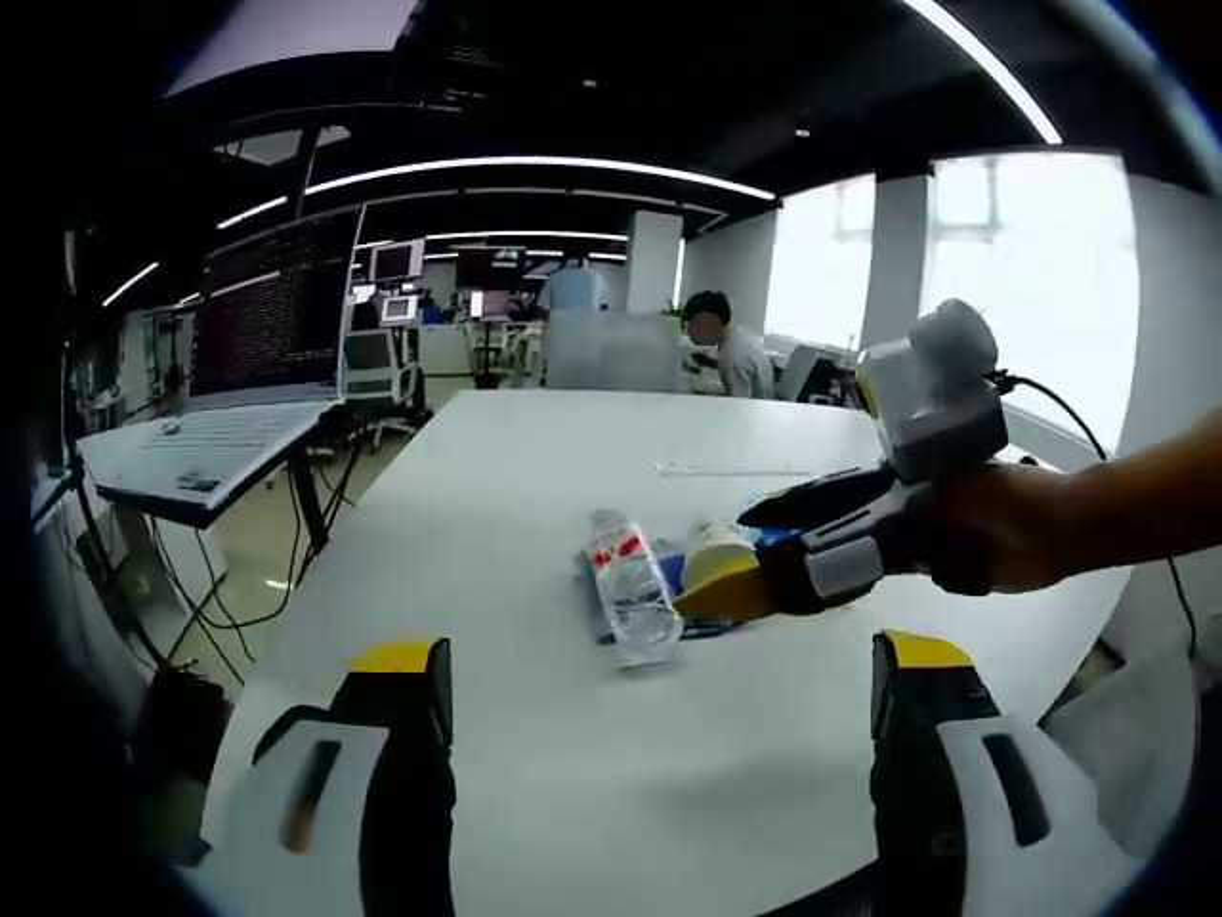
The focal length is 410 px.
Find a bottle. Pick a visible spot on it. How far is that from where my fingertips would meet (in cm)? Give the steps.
Where the fingertips would meet: pixel (641, 628), depth ~ 12.4 cm
Bottle: pixel (634, 593), depth ~ 31.5 cm
Ahead = object depth - fingertip depth = 31.5 - 12.4 = 19.1 cm
Right of the fingertips ~ -0.9 cm
Down from the fingertips ~ 4.7 cm
Distance = sqrt(ahead**2 + right**2 + down**2) = sqrt(19.1**2 + (-0.9)**2 + 4.7**2) = 19.7 cm
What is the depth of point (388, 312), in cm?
270.0
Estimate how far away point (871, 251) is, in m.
2.69
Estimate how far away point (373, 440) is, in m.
2.48
